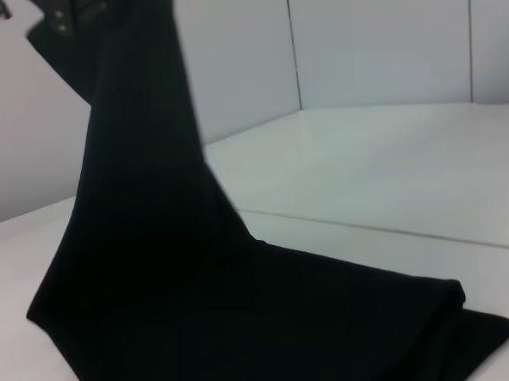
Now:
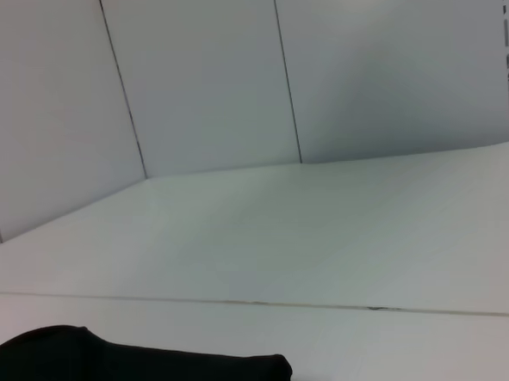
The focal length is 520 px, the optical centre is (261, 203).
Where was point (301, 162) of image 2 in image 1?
[471, 101]
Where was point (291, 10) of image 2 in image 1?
out of view
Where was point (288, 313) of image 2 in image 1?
[458, 246]
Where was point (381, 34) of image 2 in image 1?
out of view
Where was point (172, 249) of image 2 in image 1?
[330, 176]
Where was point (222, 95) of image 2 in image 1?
[392, 25]
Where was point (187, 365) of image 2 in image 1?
[351, 279]
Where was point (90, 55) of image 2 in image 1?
out of view
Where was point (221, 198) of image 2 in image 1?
[380, 132]
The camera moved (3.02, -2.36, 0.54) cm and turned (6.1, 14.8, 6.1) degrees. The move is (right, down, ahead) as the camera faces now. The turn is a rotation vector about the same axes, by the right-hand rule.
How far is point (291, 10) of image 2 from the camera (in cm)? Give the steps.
Match in image 1: out of view, so can't triangulate
Depth by eye ≈ 98.8 cm
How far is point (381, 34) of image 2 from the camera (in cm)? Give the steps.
Match in image 1: out of view, so can't triangulate
Depth by eye ≈ 93.4 cm
